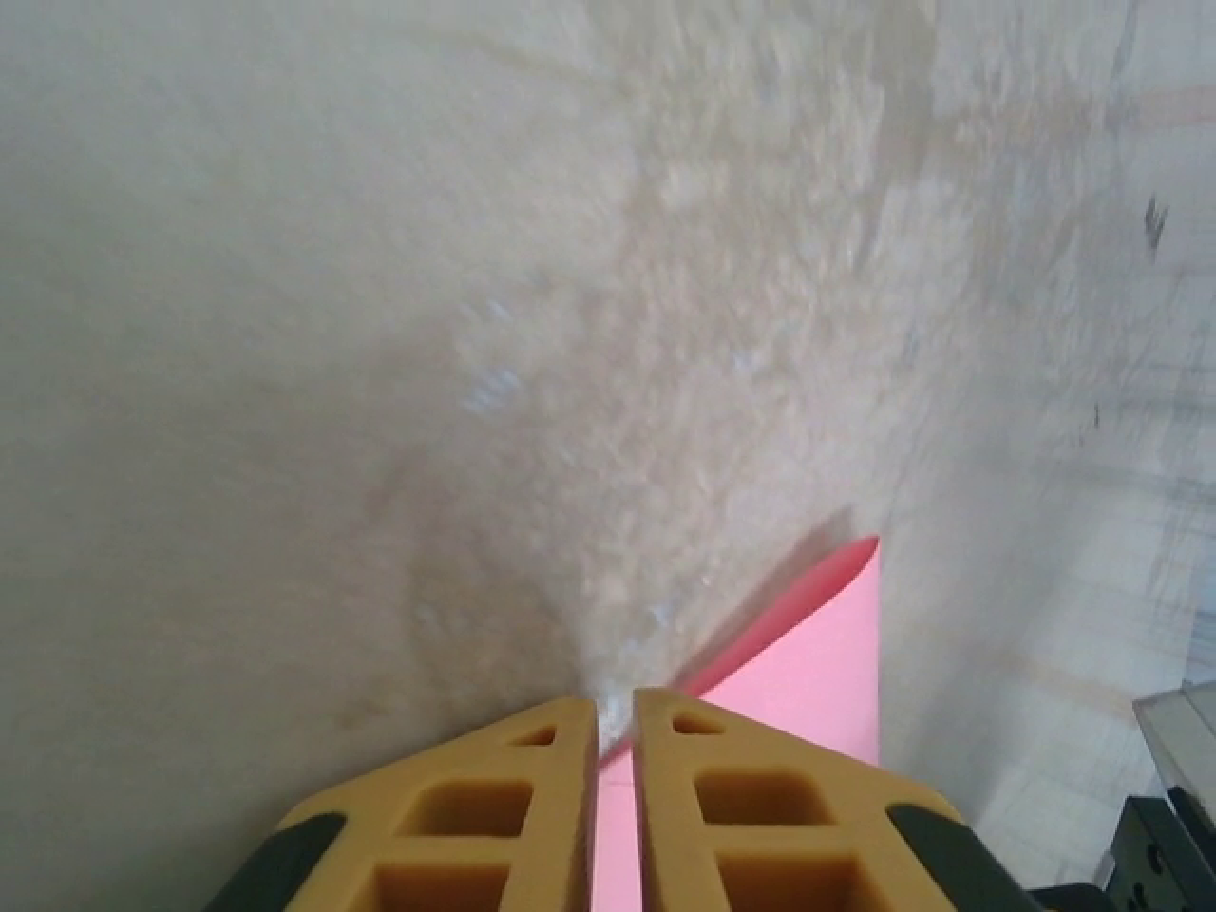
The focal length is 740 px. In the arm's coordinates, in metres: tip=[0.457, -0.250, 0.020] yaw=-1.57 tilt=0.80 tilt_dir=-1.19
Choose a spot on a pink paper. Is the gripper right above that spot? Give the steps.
Pink paper: pixel (800, 673)
Spot straight below the gripper: (586, 710)
Offset right in the picture ≈ 0.052 m
Offset up in the picture ≈ -0.012 m (measured parallel to the ground, though from here the point appears above the landing spot)
Picture right, in the arm's axes = (cos(yaw), sin(yaw)) = (cos(-1.57), sin(-1.57)) = (0.001, -1.000)
Picture up, in the arm's axes = (-sin(yaw), cos(yaw)) = (1.000, 0.001)
Move = offset right × picture right + offset up × picture up = 0.052 × (0.001, -1.000) + (-0.012) × (1.000, 0.001) = (-0.012, -0.052) m
Goal = tip + move = (0.457, -0.250) + (-0.012, -0.052) = (0.445, -0.302) m
Length of the move = √((-0.012)² + (-0.052)²) = 0.053 m
Lined up (within 0.02 m)? 0.053 ≥ 0.02, so no
